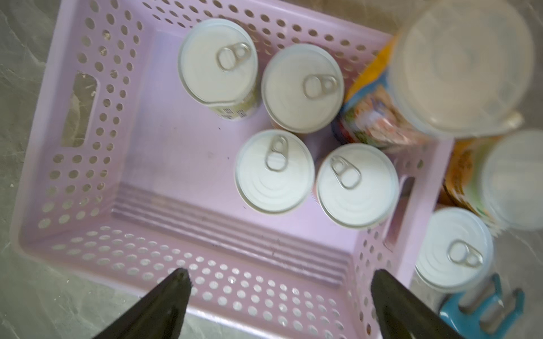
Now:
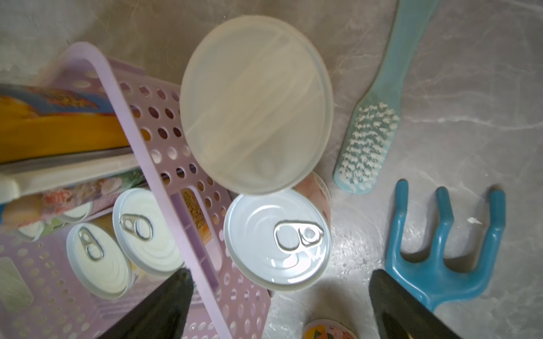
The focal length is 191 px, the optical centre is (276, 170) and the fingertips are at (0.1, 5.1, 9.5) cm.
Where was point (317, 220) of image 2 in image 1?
[482, 253]
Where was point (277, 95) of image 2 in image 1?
out of view
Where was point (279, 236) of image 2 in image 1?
[453, 249]
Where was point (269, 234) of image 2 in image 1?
[446, 243]
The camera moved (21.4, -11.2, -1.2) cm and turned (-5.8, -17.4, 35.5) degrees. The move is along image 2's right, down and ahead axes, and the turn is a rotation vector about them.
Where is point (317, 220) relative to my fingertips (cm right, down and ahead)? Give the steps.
In image 1: (482, 253)
Lens distortion: small
With the camera's turn undone = (482, 253) rotated by (5.8, 17.4, -35.5) degrees = (689, 37)
Parallax in x = 689 - 317 = 372 px
Pixels from centre = 689 - 276 = 413 px
Depth = (focal length × move right - pixels from centre × move ahead) / parallax = (191 × 21.4 - 413 × (-1.2)) / 372 = (4087.4 - (-495.6)) / 372 = 4583 / 372 = 12.3 cm
Right of the camera ≈ 2.6 cm
Down from the camera ≈ 3.0 cm
From the fingertips = (right, down, depth) - fingertips = (2.6, 3.0, 12.3) - (0.1, 5.1, 9.5) = (2.5, -2.1, 2.8) cm
Between the fingers? no
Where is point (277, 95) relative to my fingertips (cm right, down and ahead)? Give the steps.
In image 1: out of view, so can't triangulate
Depth ≈ 8.6 cm
Right of the camera ≈ 0.1 cm
Down from the camera ≈ -3.2 cm
From the fingertips = (right, down, depth) - fingertips = (0.1, -3.2, 8.6) - (0.1, 5.1, 9.5) = (0.0, -8.3, -0.9) cm
Between the fingers? no
